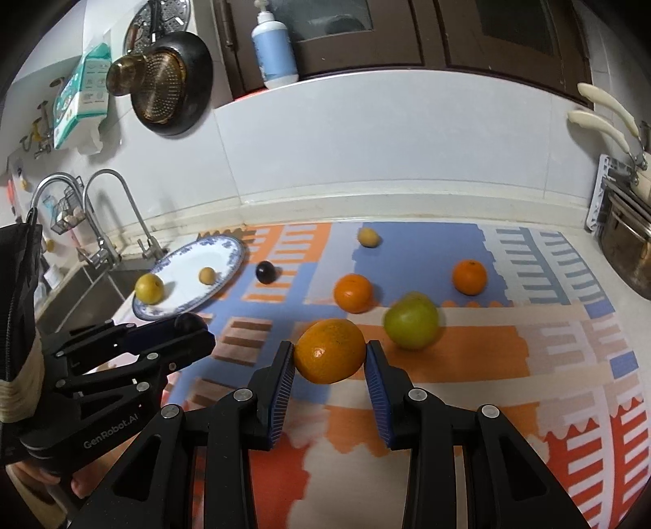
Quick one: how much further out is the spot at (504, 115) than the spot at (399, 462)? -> About 5 inches
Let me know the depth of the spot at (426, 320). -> About 7 inches
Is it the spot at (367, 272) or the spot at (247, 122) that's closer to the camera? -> The spot at (367, 272)
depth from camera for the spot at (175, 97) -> About 11 inches
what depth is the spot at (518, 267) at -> About 10 inches
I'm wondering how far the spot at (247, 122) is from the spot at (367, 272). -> About 13 inches
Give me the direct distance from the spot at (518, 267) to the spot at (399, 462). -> About 11 inches
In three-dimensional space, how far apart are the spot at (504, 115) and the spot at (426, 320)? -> About 14 inches
